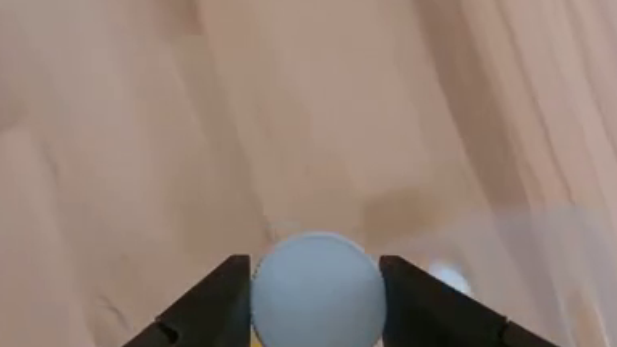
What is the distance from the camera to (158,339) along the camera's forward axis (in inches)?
2.64

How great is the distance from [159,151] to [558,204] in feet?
0.687

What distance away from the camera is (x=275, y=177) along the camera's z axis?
253 mm

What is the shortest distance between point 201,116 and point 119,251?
0.074m

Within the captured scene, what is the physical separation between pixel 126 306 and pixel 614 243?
0.257m

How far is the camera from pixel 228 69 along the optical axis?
25.3 cm

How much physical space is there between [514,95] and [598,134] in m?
0.054

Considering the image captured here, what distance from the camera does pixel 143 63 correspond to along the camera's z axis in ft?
0.801

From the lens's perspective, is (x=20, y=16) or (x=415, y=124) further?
(x=415, y=124)

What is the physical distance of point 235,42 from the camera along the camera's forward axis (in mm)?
256

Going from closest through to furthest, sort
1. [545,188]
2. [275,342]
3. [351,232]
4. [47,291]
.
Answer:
[275,342]
[47,291]
[351,232]
[545,188]

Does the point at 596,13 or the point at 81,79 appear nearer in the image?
the point at 81,79

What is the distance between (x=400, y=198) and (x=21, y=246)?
180mm

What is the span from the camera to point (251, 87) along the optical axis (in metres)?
0.255

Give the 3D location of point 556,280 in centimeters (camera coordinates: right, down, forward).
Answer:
(13.0, 5.6, 28.1)

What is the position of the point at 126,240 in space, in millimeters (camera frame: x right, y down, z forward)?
(-84, 31, 234)

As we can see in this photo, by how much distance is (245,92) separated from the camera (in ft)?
0.833

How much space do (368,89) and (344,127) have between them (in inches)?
0.95

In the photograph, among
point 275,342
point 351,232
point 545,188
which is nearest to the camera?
point 275,342

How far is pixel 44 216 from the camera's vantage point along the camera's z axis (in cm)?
22.7

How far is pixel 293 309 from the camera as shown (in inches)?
3.46

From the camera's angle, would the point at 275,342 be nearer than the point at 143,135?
Yes

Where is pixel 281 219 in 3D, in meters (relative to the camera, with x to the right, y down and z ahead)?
(-0.013, 0.022, 0.251)
